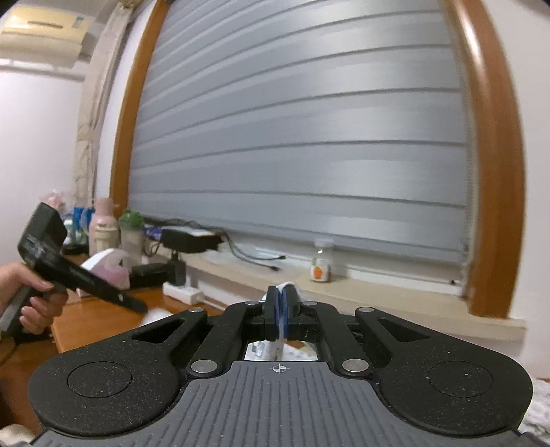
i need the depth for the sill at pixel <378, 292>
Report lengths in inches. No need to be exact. 18 in
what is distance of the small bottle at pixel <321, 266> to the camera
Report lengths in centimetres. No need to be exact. 51 cm
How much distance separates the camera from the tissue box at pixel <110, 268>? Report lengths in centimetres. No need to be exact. 58 cm
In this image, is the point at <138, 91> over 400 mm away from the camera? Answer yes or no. yes
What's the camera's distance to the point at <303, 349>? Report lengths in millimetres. 425 mm
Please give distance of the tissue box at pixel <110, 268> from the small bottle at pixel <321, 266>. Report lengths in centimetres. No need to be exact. 55 cm
